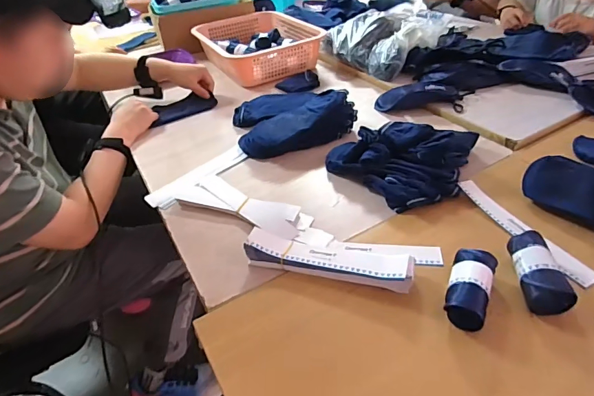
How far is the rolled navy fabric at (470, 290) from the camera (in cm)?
50.2
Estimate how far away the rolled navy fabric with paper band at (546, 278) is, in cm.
51.1
